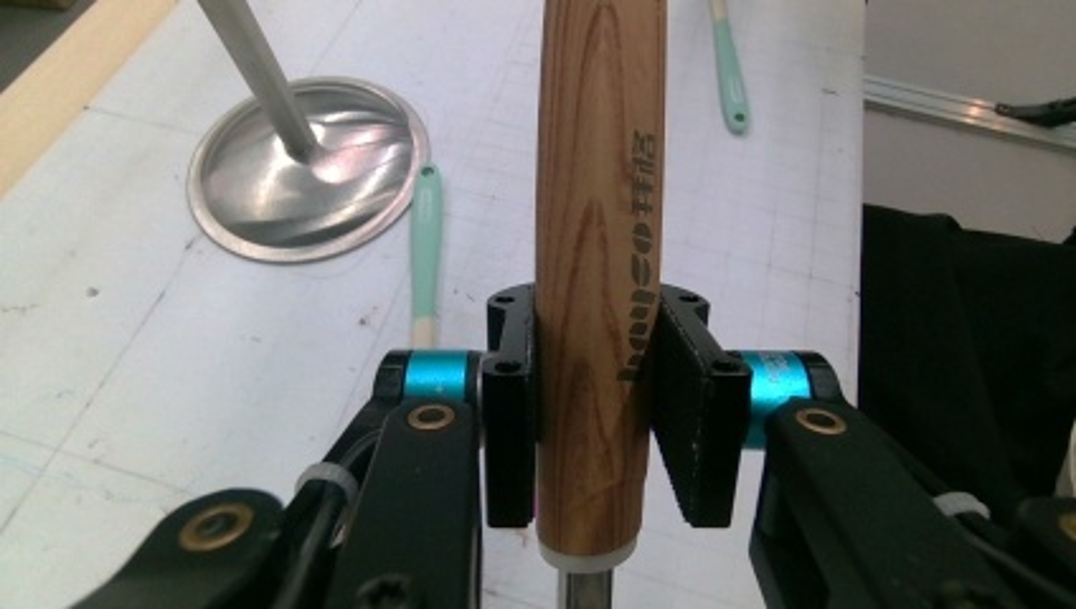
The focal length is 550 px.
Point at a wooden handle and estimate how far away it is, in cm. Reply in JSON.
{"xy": [602, 46], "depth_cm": 8.0}
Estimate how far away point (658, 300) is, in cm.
9.1
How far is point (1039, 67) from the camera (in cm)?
126.1
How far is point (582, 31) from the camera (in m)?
0.08
